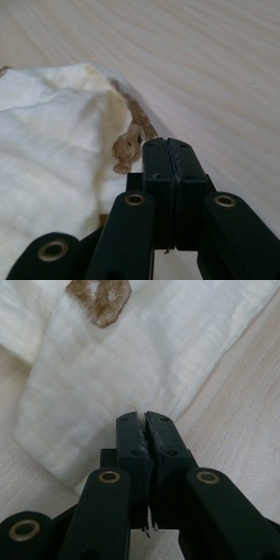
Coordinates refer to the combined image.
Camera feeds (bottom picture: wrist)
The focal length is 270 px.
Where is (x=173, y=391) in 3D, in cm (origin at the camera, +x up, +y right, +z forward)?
(1.3, 1.5, 12.7)

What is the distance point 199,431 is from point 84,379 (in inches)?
2.27

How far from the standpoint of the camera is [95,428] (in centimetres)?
9.9

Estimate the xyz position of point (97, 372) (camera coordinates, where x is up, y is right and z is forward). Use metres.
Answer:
(0.022, -0.020, 0.123)

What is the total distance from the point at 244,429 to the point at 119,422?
0.211 ft

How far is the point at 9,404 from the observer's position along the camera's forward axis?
115mm

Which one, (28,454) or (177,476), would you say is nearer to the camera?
(177,476)

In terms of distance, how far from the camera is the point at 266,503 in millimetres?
118

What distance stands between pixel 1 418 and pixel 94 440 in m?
0.048

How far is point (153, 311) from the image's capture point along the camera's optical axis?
0.138 meters

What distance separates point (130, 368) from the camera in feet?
0.413

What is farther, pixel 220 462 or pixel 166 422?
pixel 220 462

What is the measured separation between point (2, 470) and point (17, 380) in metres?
0.041

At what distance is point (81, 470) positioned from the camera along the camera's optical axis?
100 mm

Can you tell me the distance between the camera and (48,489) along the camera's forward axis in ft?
0.351

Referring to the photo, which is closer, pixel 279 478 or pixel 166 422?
pixel 166 422

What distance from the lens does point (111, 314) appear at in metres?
0.132

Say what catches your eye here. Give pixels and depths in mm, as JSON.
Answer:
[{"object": "cloth", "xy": [104, 363], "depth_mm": 125}]
